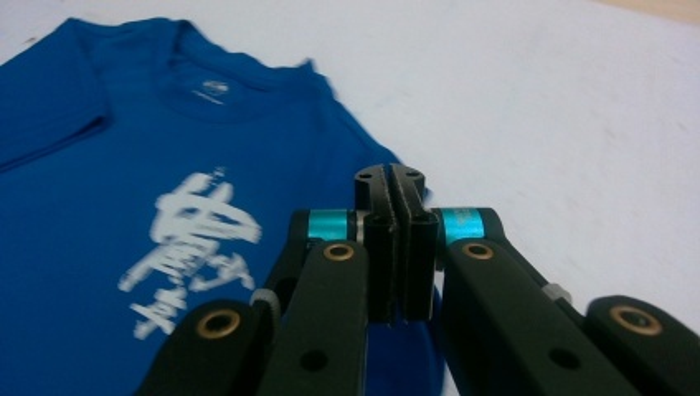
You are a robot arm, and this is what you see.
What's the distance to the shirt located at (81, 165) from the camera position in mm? roughly 223 millimeters
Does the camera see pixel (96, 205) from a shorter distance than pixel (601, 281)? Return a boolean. false
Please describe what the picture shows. A black robotic gripper with turquoise parts is positioned over a blue T-shirt with a white print, which lies on a white surface.
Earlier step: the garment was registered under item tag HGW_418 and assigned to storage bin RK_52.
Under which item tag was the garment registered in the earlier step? The garment was registered under item tag HGW_418.
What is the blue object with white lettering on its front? A T-shirt.
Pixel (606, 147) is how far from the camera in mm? roughly 214 millimeters
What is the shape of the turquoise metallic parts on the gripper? Cylindrical.
